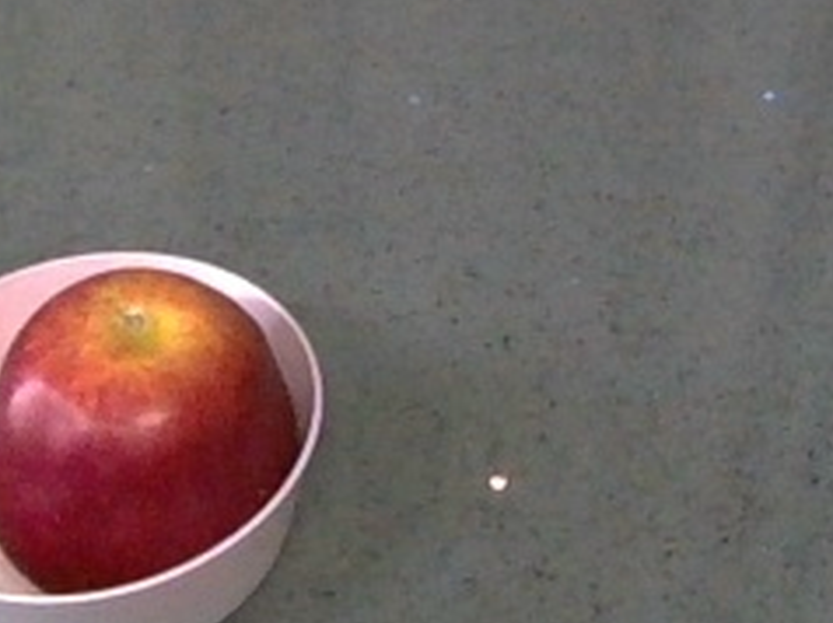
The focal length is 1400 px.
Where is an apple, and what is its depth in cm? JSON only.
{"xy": [138, 432], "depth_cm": 33.5}
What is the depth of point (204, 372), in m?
0.345
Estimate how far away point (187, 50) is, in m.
0.620
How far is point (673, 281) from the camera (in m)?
0.483
